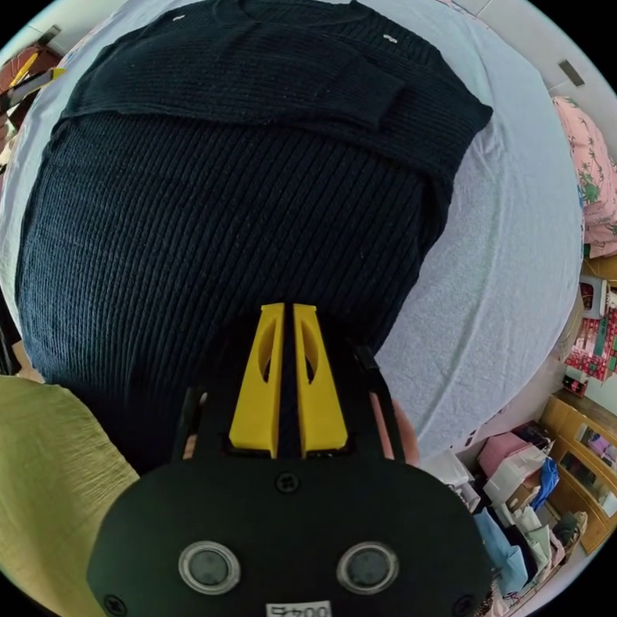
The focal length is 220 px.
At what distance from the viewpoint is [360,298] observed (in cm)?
19.5

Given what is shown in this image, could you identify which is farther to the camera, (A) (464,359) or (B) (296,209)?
(A) (464,359)

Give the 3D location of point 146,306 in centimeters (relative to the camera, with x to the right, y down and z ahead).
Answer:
(-16.6, -0.4, 18.5)

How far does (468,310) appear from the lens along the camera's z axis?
0.220 meters

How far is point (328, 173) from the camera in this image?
17.7 cm

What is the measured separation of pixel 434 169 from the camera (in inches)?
6.53

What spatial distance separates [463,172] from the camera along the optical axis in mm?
190

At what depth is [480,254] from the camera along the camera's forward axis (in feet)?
0.683

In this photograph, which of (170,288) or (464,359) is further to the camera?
(464,359)

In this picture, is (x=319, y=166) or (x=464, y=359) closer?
(x=319, y=166)

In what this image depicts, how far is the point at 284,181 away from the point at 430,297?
18.6 centimetres

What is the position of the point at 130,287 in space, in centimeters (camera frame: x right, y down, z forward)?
(-18.6, -2.4, 18.0)

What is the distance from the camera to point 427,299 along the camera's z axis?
8.42 inches

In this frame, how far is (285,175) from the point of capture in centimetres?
17.5

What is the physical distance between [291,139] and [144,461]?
0.460 metres

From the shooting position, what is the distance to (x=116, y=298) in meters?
0.180

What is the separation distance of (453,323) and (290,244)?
0.201 meters

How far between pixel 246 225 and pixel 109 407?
30.5 centimetres

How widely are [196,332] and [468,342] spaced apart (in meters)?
0.311

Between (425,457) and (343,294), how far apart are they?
0.289m

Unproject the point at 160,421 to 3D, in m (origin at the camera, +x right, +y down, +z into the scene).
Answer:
(-0.181, 0.140, 0.207)
